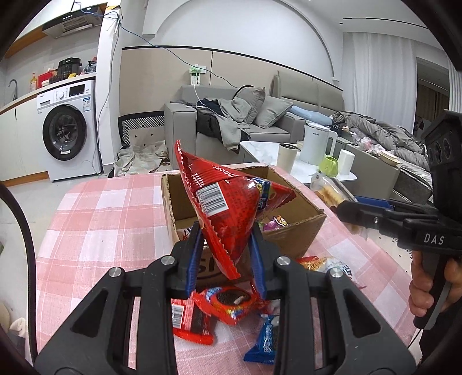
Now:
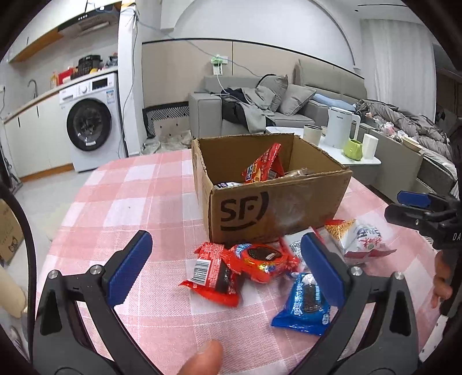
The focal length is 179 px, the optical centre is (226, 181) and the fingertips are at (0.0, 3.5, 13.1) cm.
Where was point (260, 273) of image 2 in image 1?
[227, 317]
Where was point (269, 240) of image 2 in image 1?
[240, 280]
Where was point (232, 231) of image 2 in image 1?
[203, 279]
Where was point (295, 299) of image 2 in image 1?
[265, 339]
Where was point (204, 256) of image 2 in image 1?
[178, 301]
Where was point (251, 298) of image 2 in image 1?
[225, 335]
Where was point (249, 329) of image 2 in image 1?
[225, 363]
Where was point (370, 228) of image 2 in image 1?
[341, 266]
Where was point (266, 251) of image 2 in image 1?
[235, 294]
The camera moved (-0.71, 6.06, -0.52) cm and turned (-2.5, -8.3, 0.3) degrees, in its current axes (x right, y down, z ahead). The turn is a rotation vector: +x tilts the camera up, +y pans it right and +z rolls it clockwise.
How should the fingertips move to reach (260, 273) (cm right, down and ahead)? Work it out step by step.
In image 1: (227, 317)
Lens distortion: too large to triangulate
Depth ≈ 18.0 cm
Right of the camera ≈ 3.8 cm
Down from the camera ≈ 10.4 cm
Offset = (right, down, depth) - fingertips = (3.8, 10.4, 18.0) - (0.0, 3.5, 13.1) = (3.8, 6.9, 4.9) cm
Would closing now pinch that exact spot? no
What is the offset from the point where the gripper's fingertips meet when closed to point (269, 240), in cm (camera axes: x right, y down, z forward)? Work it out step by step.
In image 1: (240, 280)
Lens distortion: too large to triangulate
Depth ≈ 25.3 cm
Right of the camera ≈ 6.5 cm
Down from the camera ≈ 9.0 cm
Offset = (right, down, depth) - fingertips = (6.5, 9.0, 25.3) - (0.0, 3.5, 13.1) = (6.5, 5.5, 12.2) cm
Would closing now pinch that exact spot? no
